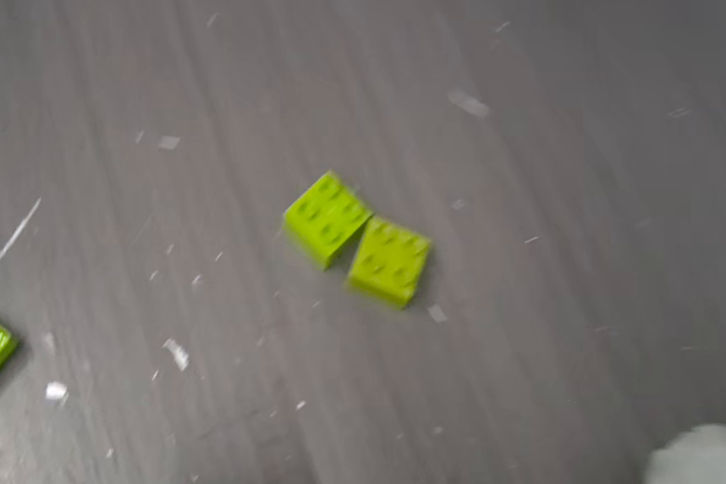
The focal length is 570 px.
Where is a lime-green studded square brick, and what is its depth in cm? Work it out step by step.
Position in the image: (388, 263)
Edges: (375, 296), (402, 227)
Size in the image = √((402 − 375)² + (296 − 227)²) = 74 px
True size ≈ 3.5 cm
Depth = focal length × true size ÷ size in the image = 570 × 3.5 ÷ 74 = 27.0 cm
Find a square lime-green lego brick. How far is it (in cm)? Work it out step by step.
Position in the image: (326, 217)
Edges: (300, 245), (351, 192)
Size in the image = √((351 − 300)² + (245 − 192)²) = 74 px
True size ≈ 3.6 cm
Depth = focal length × true size ÷ size in the image = 570 × 3.6 ÷ 74 = 27.7 cm
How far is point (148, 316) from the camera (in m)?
0.29
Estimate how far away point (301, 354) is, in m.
0.28
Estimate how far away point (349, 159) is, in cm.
31.5
